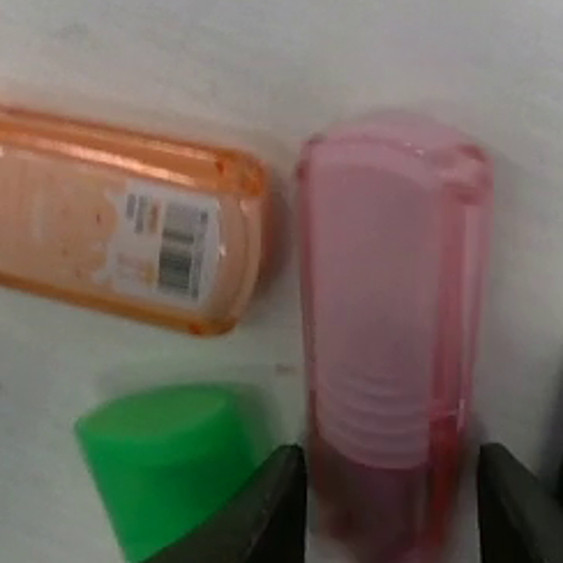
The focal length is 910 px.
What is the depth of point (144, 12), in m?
0.123
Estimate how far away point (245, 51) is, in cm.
12.5
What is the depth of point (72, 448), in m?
0.155
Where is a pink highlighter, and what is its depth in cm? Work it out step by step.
Pixel: (393, 314)
Edge pixels: (305, 374), (471, 374)
Size in the image = 471 − 305 = 166 px
Physical size ≈ 2.4 cm
Distance = focal length × physical size ÷ size in the image = 910 × 2.4 ÷ 166 = 13.2 cm
